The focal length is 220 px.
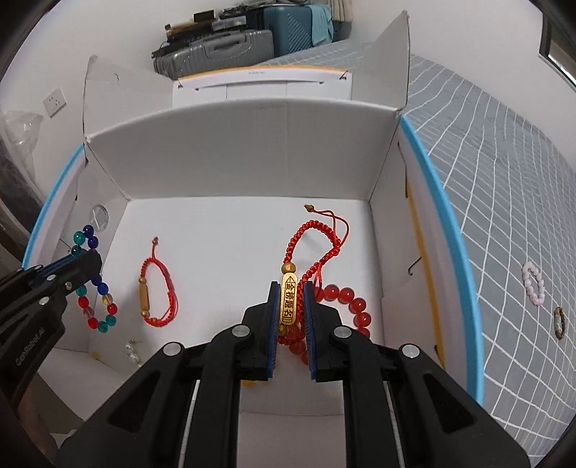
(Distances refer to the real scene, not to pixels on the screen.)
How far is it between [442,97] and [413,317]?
0.798 meters

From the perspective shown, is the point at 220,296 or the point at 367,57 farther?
the point at 367,57

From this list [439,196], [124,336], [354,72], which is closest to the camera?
[439,196]

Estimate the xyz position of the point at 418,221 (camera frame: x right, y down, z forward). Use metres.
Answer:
(0.081, -0.009, 0.128)

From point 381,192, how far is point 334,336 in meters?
0.168

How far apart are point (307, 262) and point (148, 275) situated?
0.171 metres

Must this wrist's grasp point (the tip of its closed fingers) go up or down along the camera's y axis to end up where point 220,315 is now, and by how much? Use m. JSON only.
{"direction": "down", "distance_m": 0.036}

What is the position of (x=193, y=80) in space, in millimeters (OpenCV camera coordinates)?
(-195, -297, 319)

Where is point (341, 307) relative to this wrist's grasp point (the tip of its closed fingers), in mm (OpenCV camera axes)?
(41, 28, 56)

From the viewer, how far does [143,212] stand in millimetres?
242

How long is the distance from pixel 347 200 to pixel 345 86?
0.242m

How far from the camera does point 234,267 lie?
206 mm

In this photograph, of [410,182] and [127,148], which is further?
[127,148]

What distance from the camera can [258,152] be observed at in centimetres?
19.5

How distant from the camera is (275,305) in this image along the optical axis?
95 mm

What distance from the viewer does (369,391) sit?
47 mm

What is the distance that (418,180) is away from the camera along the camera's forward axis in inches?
4.99

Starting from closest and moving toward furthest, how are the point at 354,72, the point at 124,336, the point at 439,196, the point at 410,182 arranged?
the point at 439,196
the point at 410,182
the point at 124,336
the point at 354,72

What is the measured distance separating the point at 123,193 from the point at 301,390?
0.318 m

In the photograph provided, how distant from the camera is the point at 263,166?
0.210 meters

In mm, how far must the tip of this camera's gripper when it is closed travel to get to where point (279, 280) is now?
72

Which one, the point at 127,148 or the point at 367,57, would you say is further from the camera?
the point at 367,57

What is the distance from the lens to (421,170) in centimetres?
12.2

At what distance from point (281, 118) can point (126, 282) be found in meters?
0.236

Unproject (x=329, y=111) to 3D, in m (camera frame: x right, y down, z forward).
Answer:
(0.028, -0.097, 0.155)

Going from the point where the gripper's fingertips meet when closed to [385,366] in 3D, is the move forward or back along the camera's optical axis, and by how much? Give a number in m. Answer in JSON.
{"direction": "back", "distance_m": 0.067}

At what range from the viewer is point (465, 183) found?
0.946ft
